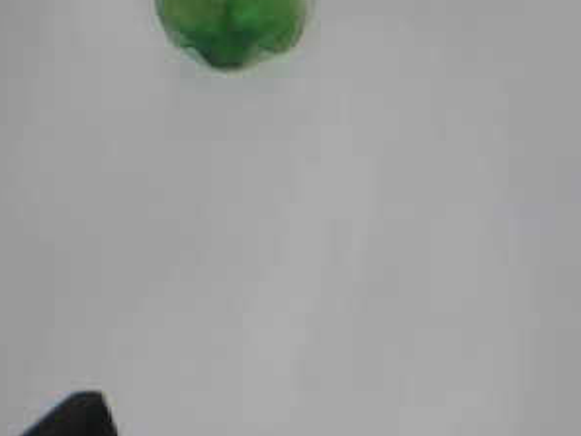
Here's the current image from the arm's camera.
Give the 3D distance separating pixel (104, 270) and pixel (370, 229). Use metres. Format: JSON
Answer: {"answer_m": 0.086}
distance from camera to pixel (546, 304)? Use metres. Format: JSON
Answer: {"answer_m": 0.292}
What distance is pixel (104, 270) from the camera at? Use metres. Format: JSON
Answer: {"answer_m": 0.313}
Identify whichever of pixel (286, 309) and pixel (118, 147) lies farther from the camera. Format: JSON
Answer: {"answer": "pixel (118, 147)"}
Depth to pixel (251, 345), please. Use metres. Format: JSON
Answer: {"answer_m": 0.290}
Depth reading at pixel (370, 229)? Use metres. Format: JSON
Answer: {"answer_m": 0.316}
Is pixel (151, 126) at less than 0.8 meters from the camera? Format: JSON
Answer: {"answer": true}
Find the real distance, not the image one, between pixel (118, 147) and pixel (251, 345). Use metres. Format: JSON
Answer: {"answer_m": 0.100}
